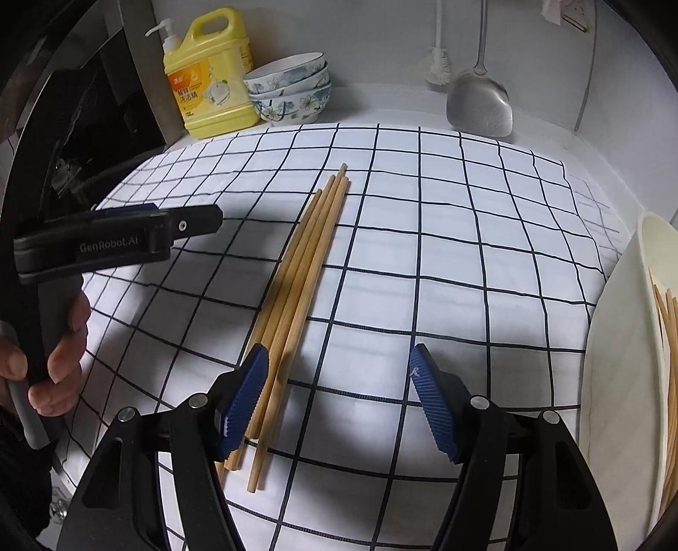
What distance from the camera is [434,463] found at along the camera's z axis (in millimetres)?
96

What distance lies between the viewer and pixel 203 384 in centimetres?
12.9

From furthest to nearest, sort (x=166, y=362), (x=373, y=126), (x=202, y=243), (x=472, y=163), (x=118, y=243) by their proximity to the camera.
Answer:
(x=373, y=126)
(x=472, y=163)
(x=202, y=243)
(x=166, y=362)
(x=118, y=243)

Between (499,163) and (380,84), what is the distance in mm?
233

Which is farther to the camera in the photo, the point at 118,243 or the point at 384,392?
the point at 384,392

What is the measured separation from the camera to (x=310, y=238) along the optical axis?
18.3 cm

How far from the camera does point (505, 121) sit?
0.25 metres

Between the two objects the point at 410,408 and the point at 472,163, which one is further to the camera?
the point at 472,163

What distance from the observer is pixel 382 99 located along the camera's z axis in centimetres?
34.3

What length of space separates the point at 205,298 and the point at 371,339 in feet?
0.38

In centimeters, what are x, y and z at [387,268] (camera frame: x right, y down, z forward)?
(3.1, -0.5, 16.7)

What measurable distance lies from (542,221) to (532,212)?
13mm

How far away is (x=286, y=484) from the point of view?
95 mm

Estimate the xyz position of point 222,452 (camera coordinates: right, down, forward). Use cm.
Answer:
(-3.4, 5.1, 5.8)

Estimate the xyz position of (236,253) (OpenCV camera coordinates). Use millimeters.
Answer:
(-77, -17, 187)

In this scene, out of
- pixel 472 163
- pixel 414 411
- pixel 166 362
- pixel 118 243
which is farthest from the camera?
pixel 472 163

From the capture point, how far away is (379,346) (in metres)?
0.14

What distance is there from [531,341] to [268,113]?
1.217ft

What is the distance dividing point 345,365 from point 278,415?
0.147 feet

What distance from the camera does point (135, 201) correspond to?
26.9cm

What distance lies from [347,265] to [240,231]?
96mm

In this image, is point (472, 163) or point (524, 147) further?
point (524, 147)

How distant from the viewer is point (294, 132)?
0.28m
